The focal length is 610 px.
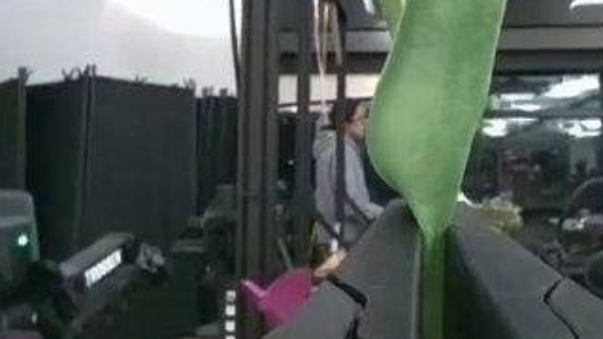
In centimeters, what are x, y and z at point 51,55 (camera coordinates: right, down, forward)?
(-152.3, -71.2, 399.7)

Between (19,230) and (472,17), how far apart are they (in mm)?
640

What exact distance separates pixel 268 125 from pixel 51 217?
3024 mm

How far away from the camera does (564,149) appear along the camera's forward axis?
13.742ft

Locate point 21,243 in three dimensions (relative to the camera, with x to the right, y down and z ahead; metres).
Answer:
(-0.273, 0.072, 0.656)

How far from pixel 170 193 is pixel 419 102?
12.063 ft

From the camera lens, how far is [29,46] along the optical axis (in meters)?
4.03

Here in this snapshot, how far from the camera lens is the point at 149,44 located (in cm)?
395.4

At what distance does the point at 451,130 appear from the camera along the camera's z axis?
0.10 m

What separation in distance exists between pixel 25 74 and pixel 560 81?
11.407ft

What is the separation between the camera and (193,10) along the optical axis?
4003 millimetres

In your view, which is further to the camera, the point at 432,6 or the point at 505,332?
the point at 432,6

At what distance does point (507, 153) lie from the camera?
168.67 inches

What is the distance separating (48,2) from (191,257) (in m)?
3.05

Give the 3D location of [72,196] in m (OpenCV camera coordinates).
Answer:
(-1.154, 0.132, 3.350)

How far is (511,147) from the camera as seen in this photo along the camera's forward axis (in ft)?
14.04

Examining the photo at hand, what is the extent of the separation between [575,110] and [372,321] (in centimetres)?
457.7

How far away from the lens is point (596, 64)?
13.681 feet

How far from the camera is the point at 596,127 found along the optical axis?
4146 mm

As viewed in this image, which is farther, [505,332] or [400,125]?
[400,125]
